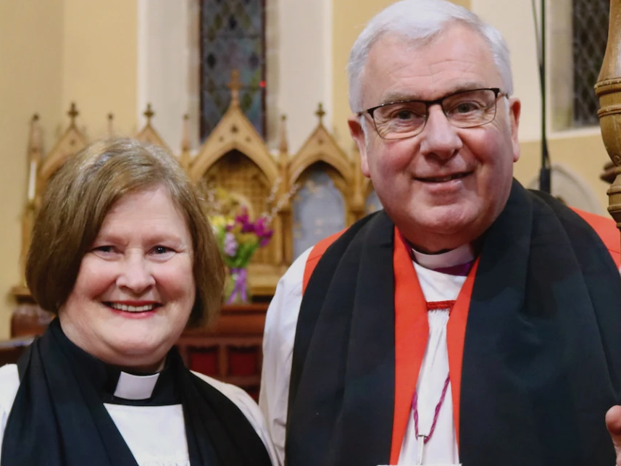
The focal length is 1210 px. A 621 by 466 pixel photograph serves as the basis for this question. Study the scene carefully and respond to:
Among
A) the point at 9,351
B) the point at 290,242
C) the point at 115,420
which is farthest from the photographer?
the point at 290,242

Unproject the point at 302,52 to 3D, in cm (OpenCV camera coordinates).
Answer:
(-8, -183, 1248)

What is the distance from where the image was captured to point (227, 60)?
12.7m

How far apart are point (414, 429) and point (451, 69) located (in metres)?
0.61

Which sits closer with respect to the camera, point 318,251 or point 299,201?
point 318,251

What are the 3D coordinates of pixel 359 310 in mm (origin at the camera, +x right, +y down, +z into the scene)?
(87, 138, 2161)

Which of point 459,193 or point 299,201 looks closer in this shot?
point 459,193

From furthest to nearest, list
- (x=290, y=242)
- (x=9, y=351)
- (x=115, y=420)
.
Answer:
(x=290, y=242) > (x=9, y=351) > (x=115, y=420)

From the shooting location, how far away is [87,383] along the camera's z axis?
79.3 inches

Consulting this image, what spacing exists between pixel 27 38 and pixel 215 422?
10.0 meters

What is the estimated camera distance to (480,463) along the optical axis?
1940 millimetres

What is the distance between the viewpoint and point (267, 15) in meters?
12.7

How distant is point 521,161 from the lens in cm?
1190

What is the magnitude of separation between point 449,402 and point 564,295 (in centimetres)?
27

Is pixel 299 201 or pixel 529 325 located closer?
pixel 529 325

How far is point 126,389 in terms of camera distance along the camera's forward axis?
2068 millimetres

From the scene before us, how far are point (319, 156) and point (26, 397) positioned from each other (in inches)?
341

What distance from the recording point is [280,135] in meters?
11.1

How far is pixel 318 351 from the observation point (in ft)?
7.06

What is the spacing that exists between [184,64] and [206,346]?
6.03 m

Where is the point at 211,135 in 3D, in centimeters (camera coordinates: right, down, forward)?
(-87, -86, 1086)

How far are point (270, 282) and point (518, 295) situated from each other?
8.27 metres

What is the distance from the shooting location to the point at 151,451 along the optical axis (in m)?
2.03
